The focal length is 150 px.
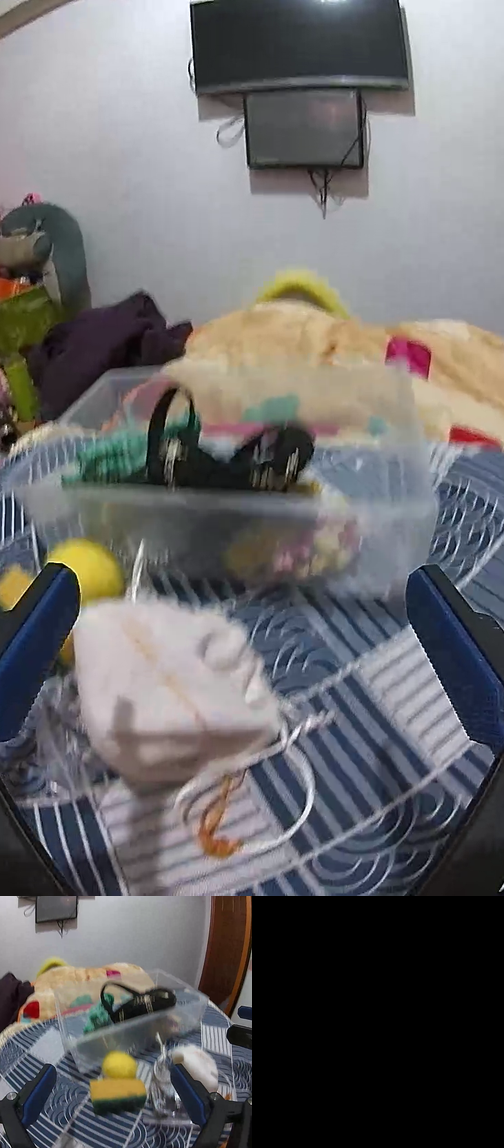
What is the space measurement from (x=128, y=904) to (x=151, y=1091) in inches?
67.89

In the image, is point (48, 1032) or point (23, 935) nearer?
point (48, 1032)

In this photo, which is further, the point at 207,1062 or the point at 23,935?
the point at 23,935

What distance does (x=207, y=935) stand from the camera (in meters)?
1.765

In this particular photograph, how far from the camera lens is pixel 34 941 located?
1.070 m

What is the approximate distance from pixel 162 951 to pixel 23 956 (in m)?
1.648

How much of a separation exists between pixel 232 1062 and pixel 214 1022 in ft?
0.370

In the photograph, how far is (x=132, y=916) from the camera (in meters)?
1.329

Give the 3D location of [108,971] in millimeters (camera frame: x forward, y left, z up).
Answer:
(783, 96, 282)

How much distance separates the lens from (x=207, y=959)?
1.950m

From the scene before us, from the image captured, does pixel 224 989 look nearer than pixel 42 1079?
No

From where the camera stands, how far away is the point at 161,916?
56.71 inches

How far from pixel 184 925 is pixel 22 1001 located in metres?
2.098

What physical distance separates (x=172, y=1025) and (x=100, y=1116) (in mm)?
178

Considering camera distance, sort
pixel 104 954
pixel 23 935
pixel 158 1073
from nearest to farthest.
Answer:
pixel 158 1073 < pixel 23 935 < pixel 104 954

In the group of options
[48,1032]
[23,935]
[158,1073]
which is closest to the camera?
[158,1073]

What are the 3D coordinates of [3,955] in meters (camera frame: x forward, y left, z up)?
(0.976, 1.195, 0.675)

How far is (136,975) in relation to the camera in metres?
0.343

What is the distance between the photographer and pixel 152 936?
156.0 centimetres

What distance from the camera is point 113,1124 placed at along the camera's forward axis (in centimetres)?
14.9

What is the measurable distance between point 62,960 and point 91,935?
15.48 inches

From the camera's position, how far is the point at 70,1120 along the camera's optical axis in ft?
0.482

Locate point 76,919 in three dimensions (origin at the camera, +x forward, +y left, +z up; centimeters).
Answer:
(113.3, 46.6, 101.5)
